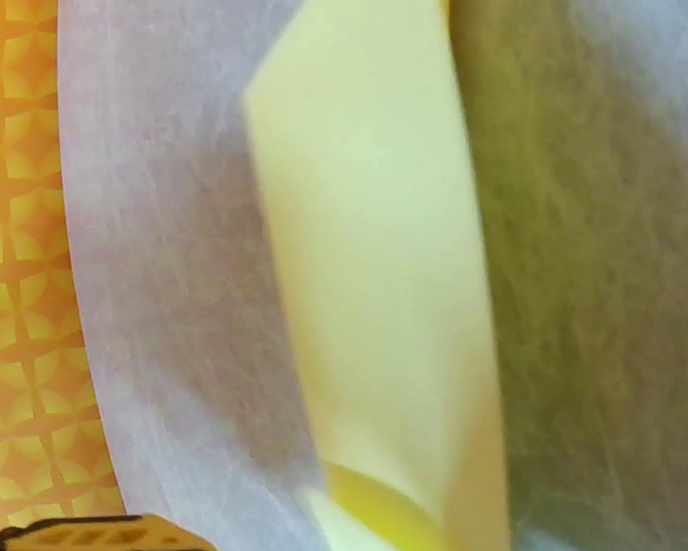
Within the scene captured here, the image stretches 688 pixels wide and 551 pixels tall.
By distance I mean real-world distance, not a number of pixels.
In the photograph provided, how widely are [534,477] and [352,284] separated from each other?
5.0 centimetres

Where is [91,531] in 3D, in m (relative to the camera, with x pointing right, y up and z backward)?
(-0.064, -0.062, -0.139)

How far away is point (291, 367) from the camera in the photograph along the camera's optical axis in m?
0.173

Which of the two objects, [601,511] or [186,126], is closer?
[601,511]

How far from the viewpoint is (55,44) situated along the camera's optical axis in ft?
1.722

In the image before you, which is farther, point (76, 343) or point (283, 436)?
point (76, 343)

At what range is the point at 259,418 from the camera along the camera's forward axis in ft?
0.662

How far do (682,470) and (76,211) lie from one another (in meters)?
0.450

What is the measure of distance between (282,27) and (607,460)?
0.121 metres

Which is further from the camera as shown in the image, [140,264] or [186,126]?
[140,264]

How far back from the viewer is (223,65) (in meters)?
0.182

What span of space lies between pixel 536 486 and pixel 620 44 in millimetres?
73

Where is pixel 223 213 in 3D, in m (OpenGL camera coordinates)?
(-0.038, 0.019, -0.195)

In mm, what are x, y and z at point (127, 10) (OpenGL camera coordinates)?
(-106, 124, -268)

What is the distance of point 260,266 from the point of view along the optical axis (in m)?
0.179

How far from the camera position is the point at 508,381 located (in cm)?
10.5

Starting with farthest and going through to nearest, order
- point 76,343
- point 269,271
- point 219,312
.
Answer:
point 76,343 → point 219,312 → point 269,271

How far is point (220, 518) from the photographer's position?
0.269 meters

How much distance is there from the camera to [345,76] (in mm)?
116

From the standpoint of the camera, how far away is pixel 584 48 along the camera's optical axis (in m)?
0.081

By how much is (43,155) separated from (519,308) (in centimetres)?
54.9

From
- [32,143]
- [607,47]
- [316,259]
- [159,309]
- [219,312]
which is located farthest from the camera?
[32,143]
